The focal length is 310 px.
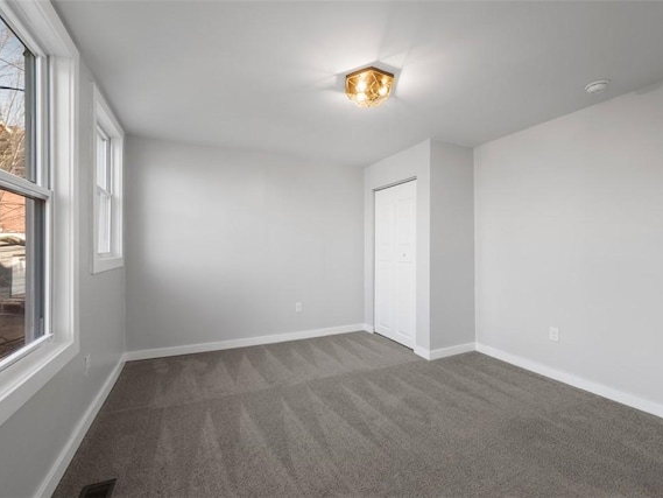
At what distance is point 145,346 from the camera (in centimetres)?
331

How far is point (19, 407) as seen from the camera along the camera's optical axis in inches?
47.6

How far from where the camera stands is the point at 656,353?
2.18 metres

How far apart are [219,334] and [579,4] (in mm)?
3888

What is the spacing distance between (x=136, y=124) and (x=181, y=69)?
4.05ft

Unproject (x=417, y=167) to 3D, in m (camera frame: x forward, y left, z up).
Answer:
(3.47, -0.96, 0.91)

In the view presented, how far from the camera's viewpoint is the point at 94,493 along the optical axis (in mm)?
1484

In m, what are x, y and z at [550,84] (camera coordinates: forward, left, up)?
(2.19, -1.54, 1.16)

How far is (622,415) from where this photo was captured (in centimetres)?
217

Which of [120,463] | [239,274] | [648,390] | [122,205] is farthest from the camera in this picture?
[239,274]

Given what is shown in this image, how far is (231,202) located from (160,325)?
5.07ft

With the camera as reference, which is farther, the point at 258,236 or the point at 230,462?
the point at 258,236

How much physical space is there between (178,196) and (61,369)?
2.19 meters

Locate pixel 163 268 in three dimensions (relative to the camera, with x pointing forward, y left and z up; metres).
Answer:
(3.37, 1.80, -0.21)

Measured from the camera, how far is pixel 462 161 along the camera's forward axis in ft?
11.4

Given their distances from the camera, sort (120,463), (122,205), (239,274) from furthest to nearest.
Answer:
(239,274), (122,205), (120,463)

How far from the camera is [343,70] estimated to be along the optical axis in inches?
80.6

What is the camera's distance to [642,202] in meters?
2.24

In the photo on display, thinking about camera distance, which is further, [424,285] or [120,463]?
[424,285]

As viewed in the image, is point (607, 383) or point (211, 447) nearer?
point (211, 447)

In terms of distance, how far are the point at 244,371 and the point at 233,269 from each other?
3.92 feet

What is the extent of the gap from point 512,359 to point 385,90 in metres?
2.80

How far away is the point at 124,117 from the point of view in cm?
279
